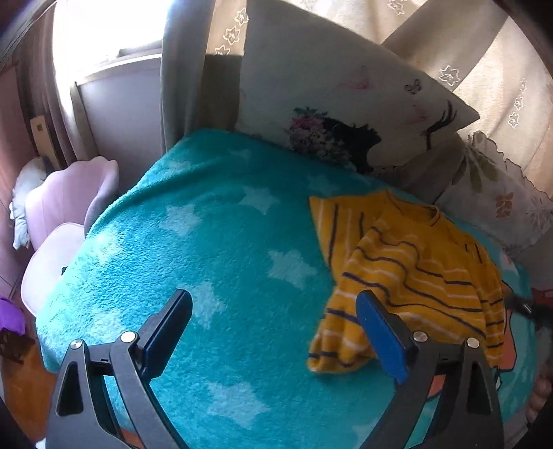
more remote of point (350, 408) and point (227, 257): Point (227, 257)
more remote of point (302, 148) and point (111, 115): Point (111, 115)
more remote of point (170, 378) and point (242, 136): Point (242, 136)
